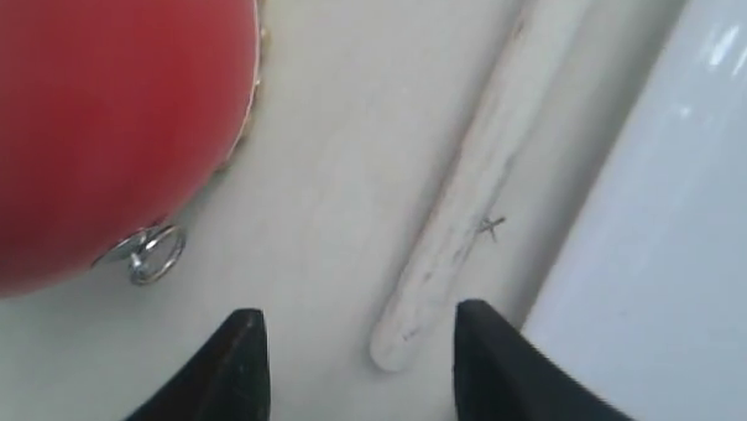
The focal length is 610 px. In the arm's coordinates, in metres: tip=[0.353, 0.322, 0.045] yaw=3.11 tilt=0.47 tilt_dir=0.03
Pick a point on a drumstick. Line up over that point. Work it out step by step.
Drumstick: at (475, 182)
Spot straight below the gripper: (447, 238)
Gap right in the picture ≈ 0.005 m
Gap up in the picture ≈ 0.017 m
Picture right, in the arm's axes = (cos(yaw), sin(yaw)) = (cos(3.11), sin(3.11)) = (-1.000, 0.032)
Picture up, in the arm's axes = (-sin(yaw), cos(yaw)) = (-0.032, -1.000)
Move = gap right × picture right + gap up × picture up = 0.005 × (-1.000, 0.032) + 0.017 × (-0.032, -1.000) = (-0.006, -0.017) m
Target = tip + move = (0.353, 0.322) + (-0.006, -0.017) = (0.347, 0.305) m
Length of the move = √((-0.006)² + (-0.017)²) = 0.018 m
Lined up to begin with (within 0.02 m)? 0.018 < 0.02, so yes
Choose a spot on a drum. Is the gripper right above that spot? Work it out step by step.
Drum: at (81, 94)
Spot straight below the gripper: (447, 238)
Gap right in the picture ≈ -0.050 m
Gap up in the picture ≈ 0.048 m
Picture right, in the arm's axes = (cos(yaw), sin(yaw)) = (cos(3.11), sin(3.11)) = (-1.000, 0.032)
Picture up, in the arm's axes = (-sin(yaw), cos(yaw)) = (-0.032, -1.000)
Move = gap right × picture right + gap up × picture up = -0.050 × (-1.000, 0.032) + 0.048 × (-0.032, -1.000) = (0.048, -0.050) m
Target = tip + move = (0.353, 0.322) + (0.048, -0.050) = (0.401, 0.272) m
Length of the move = √(0.048² + (-0.050)²) = 0.069 m
Lined up (within 0.02 m)? 0.069 ≥ 0.02, so no
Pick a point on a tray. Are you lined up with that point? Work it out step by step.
Tray: at (679, 281)
Spot straight below the gripper: (447, 238)
Gap right in the picture ≈ 0.057 m
Gap up in the picture ≈ 0.002 m
Picture right, in the arm's axes = (cos(yaw), sin(yaw)) = (cos(3.11), sin(3.11)) = (-1.000, 0.032)
Picture up, in the arm's axes = (-sin(yaw), cos(yaw)) = (-0.032, -1.000)
Move = gap right × picture right + gap up × picture up = 0.057 × (-1.000, 0.032) + 0.002 × (-0.032, -1.000) = (-0.057, 0.000) m
Target = tip + move = (0.353, 0.322) + (-0.057, 0.000) = (0.296, 0.322) m
Length of the move = √((-0.057)² + 0.000²) = 0.057 m
Lined up (within 0.02 m)? 0.057 ≥ 0.02, so no
